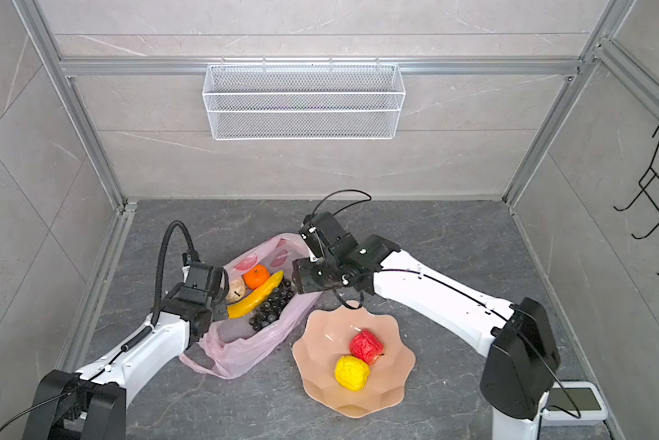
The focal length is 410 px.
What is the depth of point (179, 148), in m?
1.129
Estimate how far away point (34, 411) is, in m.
0.438
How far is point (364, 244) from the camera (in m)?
0.634
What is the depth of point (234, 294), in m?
0.945
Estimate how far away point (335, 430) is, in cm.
82.4
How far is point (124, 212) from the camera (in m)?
1.239
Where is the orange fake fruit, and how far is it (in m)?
(255, 276), 1.001 m
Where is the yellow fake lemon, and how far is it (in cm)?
(350, 370), 83.8 cm
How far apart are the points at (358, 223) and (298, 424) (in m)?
0.571
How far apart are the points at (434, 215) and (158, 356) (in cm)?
90.6
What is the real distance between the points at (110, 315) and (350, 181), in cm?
73.8
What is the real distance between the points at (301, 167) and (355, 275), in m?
0.632
